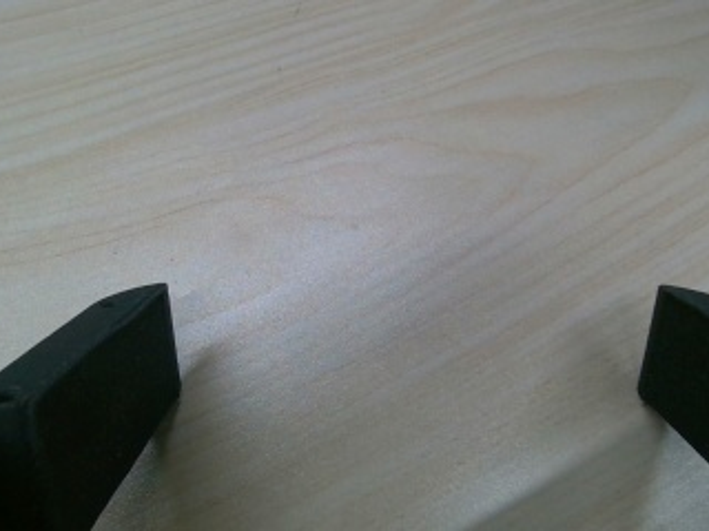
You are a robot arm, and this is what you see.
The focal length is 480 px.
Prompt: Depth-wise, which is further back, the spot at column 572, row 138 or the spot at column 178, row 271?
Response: That's the spot at column 572, row 138.

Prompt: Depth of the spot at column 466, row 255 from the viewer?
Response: Somewhere near 13.1 centimeters.

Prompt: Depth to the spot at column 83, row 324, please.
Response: Close to 7.1 centimeters.

